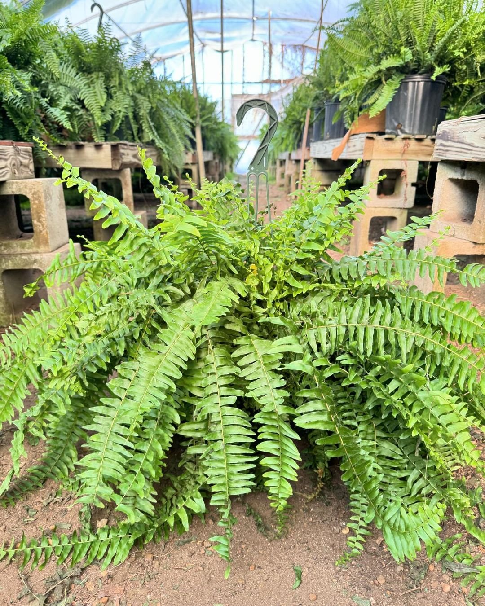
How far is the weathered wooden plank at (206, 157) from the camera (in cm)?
588.1
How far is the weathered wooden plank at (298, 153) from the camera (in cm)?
705.5
